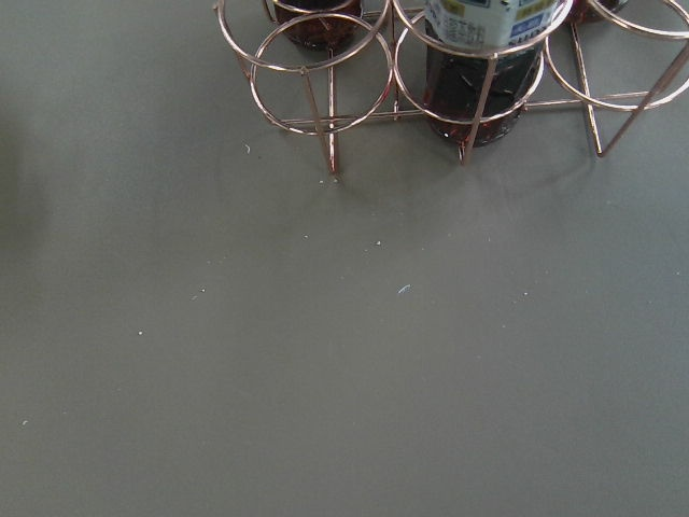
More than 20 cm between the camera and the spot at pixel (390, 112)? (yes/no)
yes
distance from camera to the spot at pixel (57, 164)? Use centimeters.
roughly 37.4 cm
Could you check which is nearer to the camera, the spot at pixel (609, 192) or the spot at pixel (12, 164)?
the spot at pixel (609, 192)
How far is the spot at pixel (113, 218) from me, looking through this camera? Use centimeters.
roughly 35.7 cm
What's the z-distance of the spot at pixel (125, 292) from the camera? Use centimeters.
roughly 34.1 cm
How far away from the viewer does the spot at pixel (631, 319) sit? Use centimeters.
roughly 30.3 cm
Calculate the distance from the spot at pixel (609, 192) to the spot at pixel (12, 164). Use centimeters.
roughly 42.9 cm
